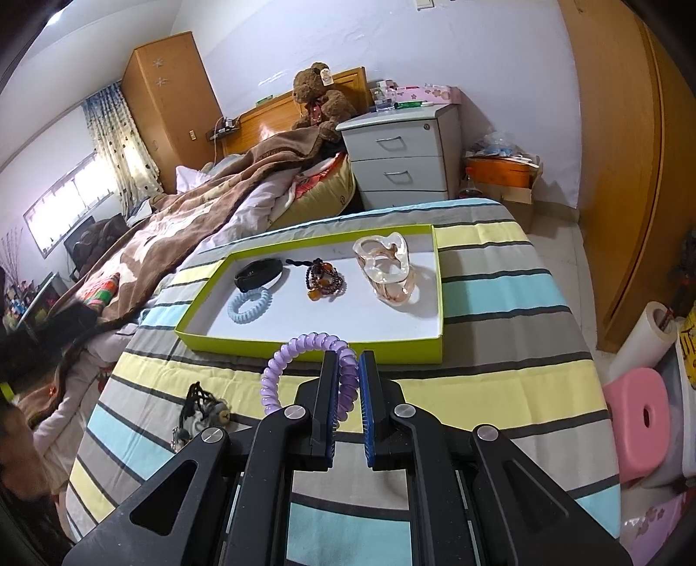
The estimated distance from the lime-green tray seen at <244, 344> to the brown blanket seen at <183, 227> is 38 inches.
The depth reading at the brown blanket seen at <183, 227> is 37 inches.
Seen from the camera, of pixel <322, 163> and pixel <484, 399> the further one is pixel <322, 163>.
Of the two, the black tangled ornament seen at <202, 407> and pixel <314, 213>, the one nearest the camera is the black tangled ornament seen at <202, 407>.
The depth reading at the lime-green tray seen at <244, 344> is 9 inches.
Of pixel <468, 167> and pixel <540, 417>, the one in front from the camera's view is pixel <540, 417>.
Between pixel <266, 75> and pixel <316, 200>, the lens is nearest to pixel <316, 200>.
